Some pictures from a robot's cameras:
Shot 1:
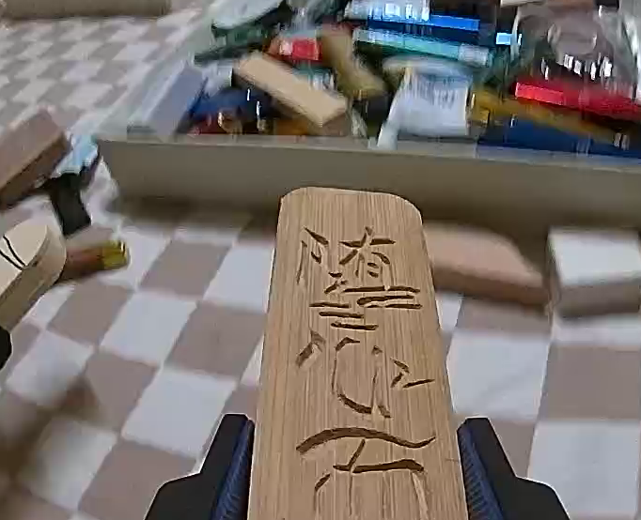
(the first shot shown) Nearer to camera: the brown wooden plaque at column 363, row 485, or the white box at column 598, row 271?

The brown wooden plaque.

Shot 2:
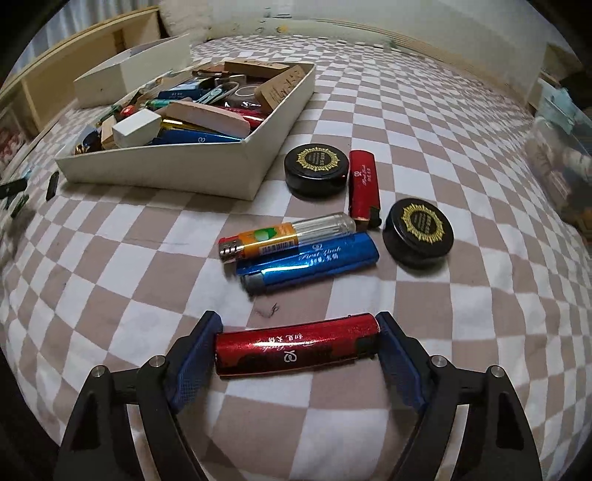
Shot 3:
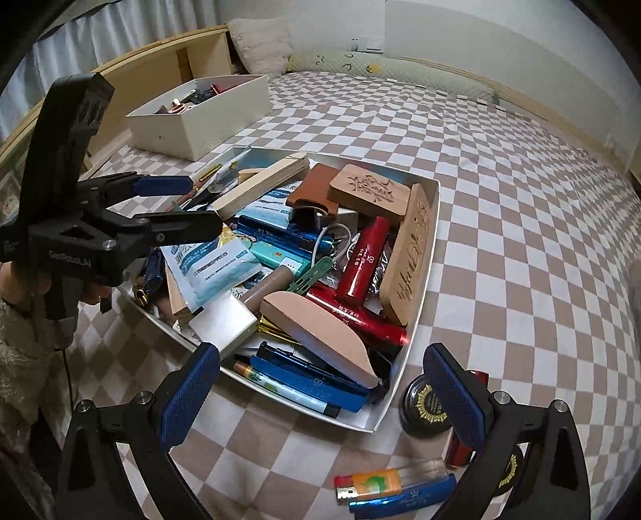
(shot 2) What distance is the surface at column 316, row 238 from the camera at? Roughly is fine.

About 129 millimetres.

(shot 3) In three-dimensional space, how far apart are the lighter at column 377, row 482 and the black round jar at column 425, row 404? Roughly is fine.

About 66 millimetres.

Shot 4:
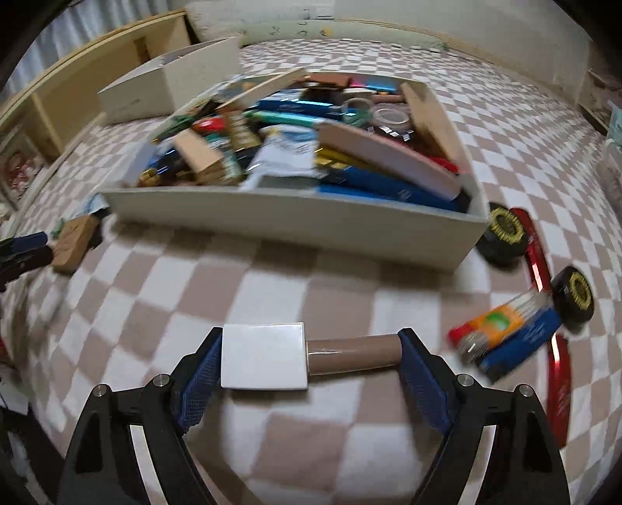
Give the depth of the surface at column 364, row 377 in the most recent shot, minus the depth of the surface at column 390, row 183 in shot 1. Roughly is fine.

-152 millimetres.

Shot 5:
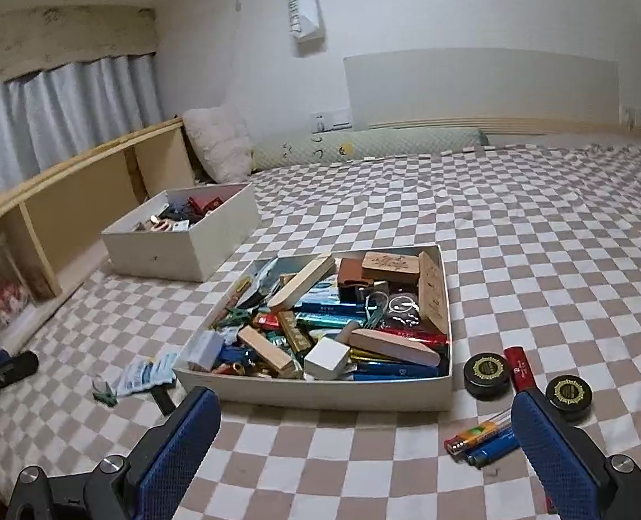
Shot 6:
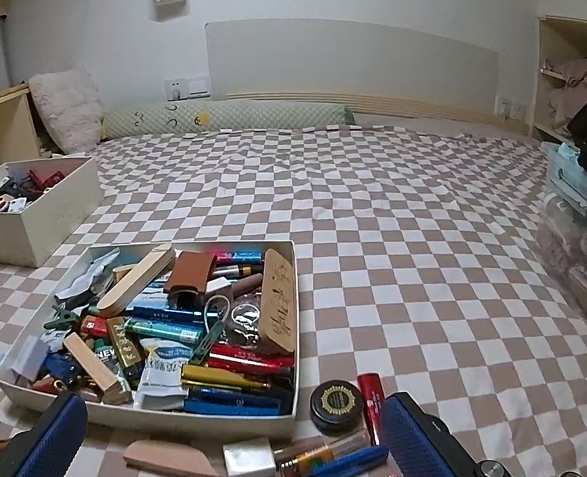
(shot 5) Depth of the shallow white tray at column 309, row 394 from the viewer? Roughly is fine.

About 316 millimetres.

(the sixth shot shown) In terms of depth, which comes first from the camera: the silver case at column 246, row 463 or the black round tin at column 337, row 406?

The silver case.

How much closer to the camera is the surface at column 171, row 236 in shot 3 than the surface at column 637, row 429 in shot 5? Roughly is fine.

72 millimetres.

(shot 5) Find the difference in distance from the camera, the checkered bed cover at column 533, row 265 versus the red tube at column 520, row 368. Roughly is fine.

About 171 millimetres.

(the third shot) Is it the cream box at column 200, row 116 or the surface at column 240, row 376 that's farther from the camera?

The cream box at column 200, row 116.

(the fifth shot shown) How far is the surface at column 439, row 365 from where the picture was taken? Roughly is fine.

About 303 millimetres.

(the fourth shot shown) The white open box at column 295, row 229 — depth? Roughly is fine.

About 136 millimetres.

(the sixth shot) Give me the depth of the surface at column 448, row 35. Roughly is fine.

About 1111 millimetres.

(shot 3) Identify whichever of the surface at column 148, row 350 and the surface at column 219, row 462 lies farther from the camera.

The surface at column 148, row 350.

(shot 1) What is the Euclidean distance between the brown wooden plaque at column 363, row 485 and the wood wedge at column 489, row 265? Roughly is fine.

About 156 millimetres.

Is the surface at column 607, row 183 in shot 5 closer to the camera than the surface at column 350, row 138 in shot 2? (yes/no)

No.

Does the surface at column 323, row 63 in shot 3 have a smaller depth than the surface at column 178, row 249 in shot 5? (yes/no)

No.

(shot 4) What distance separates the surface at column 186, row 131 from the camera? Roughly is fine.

About 166 millimetres.

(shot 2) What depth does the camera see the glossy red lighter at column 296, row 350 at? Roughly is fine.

About 95 millimetres.

